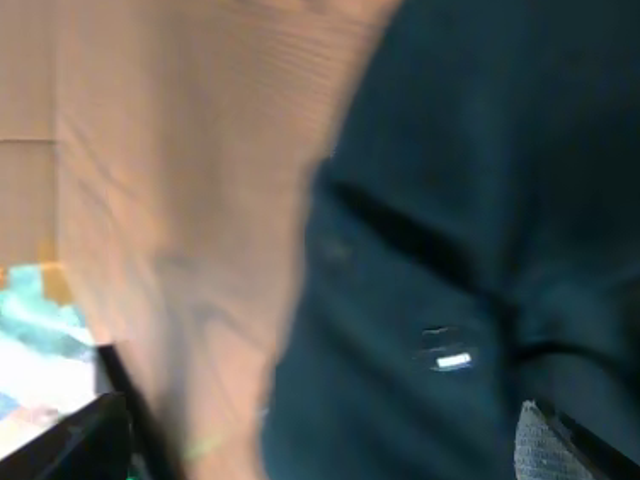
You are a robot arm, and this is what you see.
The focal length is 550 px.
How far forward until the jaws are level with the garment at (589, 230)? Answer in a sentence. Along the tool axis, the garment at (589, 230) sits beyond the tool tip by 3.5 centimetres.
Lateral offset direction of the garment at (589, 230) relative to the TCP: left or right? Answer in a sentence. The side of the gripper that the garment at (589, 230) is on is the right.
